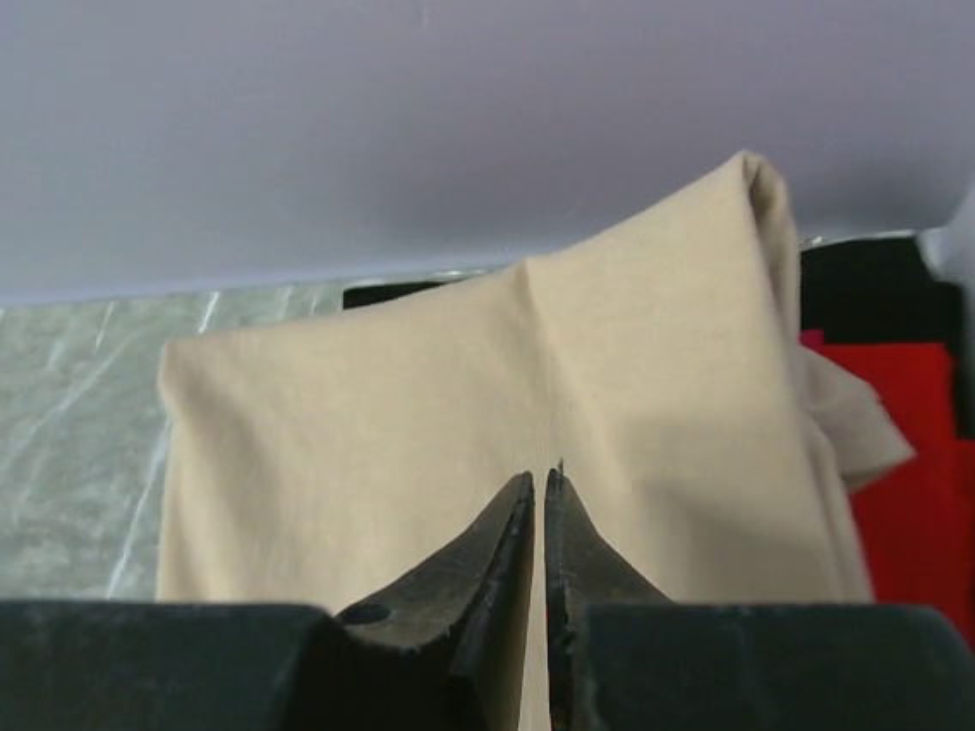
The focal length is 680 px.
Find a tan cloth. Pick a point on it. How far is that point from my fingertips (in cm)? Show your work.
Where the fingertips would meet: at (538, 492), depth ≈ 14.9 cm
Tan cloth: at (340, 441), depth ≈ 22.4 cm
Forward = object depth - fingertip depth = 22.4 - 14.9 = 7.5 cm
Right of the fingertips ≈ -6.8 cm
Down from the fingertips ≈ -0.7 cm
Straight-line distance = sqrt(forward^2 + right^2 + down^2) = sqrt(7.5^2 + (-6.8)^2 + (-0.7)^2) = 10.1 cm
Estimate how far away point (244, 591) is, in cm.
21.5
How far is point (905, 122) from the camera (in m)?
0.22
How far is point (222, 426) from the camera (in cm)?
23.1
